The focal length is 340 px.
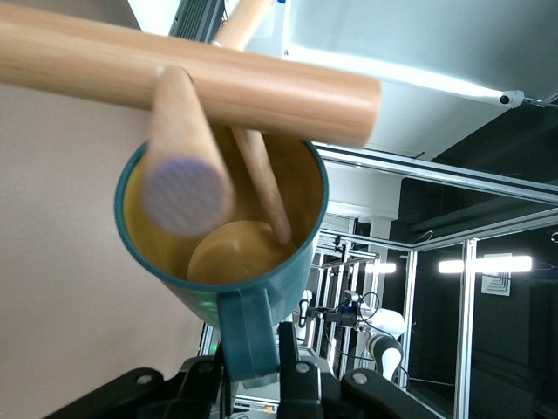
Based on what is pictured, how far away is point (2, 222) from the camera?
338mm

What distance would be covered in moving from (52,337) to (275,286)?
48.0 cm

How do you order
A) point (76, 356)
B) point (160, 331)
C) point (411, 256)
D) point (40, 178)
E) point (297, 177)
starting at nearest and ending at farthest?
point (297, 177) → point (40, 178) → point (76, 356) → point (160, 331) → point (411, 256)

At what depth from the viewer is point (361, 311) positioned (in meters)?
1.231

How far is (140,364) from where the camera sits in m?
0.861

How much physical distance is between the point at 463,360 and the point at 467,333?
10.7 centimetres

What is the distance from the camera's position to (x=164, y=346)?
1083 mm

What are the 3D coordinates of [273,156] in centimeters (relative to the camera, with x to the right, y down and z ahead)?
(-0.4, -2.5, 15.2)

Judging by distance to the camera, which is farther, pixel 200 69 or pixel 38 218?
pixel 38 218

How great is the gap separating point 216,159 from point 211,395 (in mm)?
71

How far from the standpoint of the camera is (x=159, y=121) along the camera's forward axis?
9.9 cm

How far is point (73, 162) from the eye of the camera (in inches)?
17.32

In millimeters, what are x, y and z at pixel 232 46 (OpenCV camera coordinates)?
(-17, -57, 115)

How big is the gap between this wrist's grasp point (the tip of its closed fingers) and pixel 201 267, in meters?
0.051

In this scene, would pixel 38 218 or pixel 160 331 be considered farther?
pixel 160 331

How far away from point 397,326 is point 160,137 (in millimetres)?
1297

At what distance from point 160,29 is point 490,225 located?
4.686 ft

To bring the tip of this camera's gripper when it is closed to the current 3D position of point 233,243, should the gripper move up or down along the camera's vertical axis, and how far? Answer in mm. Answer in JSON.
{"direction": "up", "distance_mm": 45}

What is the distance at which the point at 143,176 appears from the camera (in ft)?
0.421

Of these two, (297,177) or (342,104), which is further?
(297,177)

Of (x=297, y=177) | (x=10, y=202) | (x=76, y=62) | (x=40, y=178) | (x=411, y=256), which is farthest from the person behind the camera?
(x=411, y=256)

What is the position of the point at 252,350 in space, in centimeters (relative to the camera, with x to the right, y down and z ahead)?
(-1.0, 4.5, 11.0)

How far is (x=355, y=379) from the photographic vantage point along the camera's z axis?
0.109m

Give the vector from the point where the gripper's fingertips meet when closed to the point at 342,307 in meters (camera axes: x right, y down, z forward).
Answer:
(0.237, 0.292, 1.102)

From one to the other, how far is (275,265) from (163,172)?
94 millimetres

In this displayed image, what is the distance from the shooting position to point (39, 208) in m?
0.388

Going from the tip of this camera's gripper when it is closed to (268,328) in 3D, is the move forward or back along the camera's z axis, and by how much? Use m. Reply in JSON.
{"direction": "back", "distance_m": 0.053}
